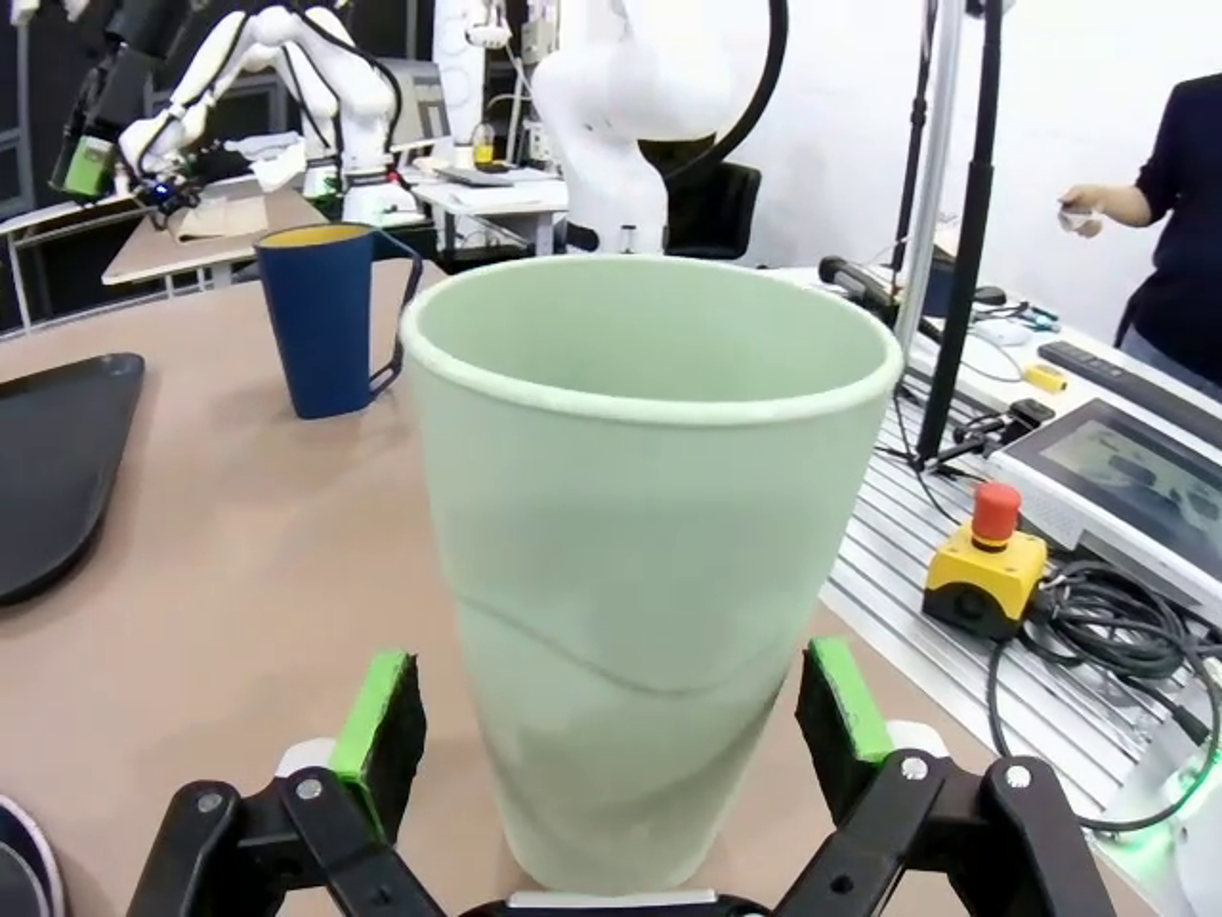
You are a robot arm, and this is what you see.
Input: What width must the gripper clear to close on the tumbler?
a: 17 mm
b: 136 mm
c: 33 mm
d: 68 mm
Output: d
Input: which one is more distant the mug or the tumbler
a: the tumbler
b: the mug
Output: b
